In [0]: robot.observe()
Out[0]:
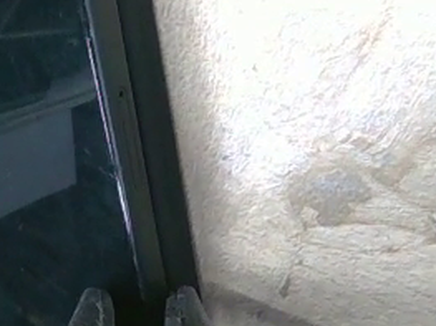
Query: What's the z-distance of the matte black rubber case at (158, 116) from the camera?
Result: 5.7 inches
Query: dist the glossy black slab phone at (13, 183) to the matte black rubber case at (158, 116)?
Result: 1.4 inches
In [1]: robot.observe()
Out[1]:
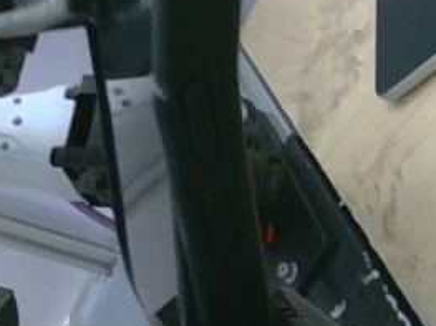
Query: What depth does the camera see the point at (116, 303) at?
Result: 30.9 inches
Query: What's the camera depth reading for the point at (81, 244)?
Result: 32.8 inches
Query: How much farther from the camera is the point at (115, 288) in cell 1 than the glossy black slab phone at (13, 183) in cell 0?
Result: 26.0 inches
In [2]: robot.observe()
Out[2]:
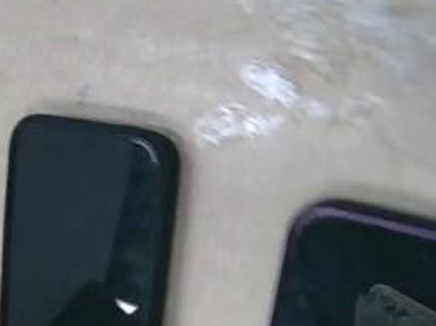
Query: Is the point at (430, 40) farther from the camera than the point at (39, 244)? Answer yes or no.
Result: No
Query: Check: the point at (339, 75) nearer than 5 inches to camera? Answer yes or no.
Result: No
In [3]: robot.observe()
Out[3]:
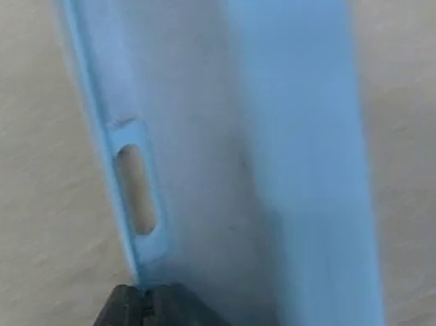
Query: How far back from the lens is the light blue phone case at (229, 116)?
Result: 5.4 inches
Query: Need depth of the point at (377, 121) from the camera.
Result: 5.8 inches
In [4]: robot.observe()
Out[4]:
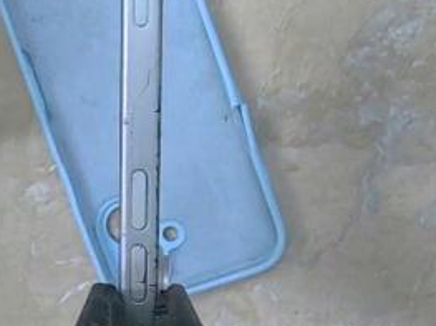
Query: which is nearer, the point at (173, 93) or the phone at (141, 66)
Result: The phone at (141, 66)
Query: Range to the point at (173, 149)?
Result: 11.2 inches
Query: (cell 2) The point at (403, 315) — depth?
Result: 4.9 inches
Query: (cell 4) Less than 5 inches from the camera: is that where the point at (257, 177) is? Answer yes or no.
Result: No
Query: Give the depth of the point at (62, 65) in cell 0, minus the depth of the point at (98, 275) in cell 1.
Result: -29.1 inches
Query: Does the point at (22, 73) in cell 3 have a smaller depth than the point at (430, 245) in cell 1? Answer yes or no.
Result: Yes
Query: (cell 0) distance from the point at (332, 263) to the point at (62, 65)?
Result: 2.5 inches
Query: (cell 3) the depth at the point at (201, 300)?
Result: 5.8 inches
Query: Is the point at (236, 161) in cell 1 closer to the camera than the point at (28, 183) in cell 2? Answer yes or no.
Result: Yes
